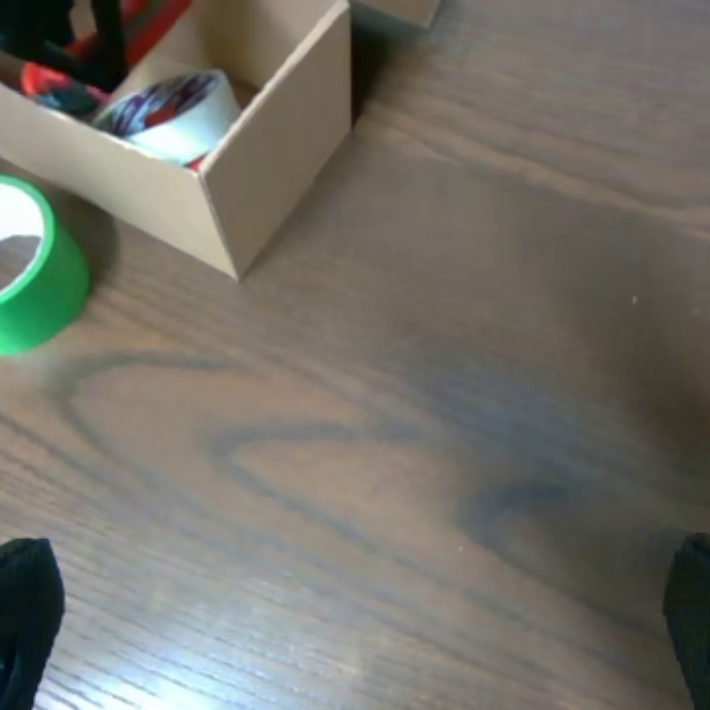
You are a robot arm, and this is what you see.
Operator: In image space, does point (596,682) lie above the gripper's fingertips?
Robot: no
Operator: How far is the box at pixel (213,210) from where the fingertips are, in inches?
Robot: 9.9
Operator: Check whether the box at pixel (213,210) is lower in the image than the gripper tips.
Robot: no
